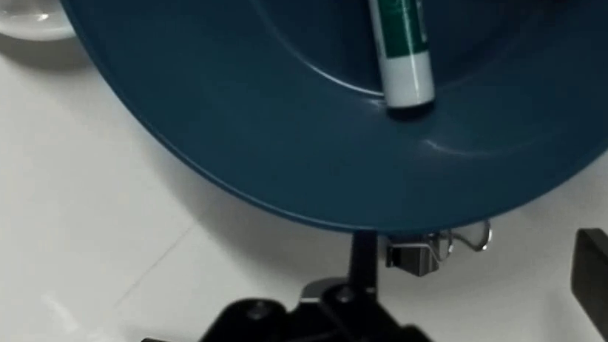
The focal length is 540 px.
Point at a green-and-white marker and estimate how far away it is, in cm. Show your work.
Location: (396, 70)
Opposite edges: (371, 15), (421, 7)
Span in pixels = sqrt((421 - 371)**2 + (15 - 7)**2) = 51 px
Actual span ~ 1.7 cm
Depth = focal length * actual span / span in pixels = 540 * 1.7 / 51 = 18.0 cm
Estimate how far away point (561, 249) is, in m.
0.202
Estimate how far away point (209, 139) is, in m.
0.168
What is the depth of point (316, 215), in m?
0.159
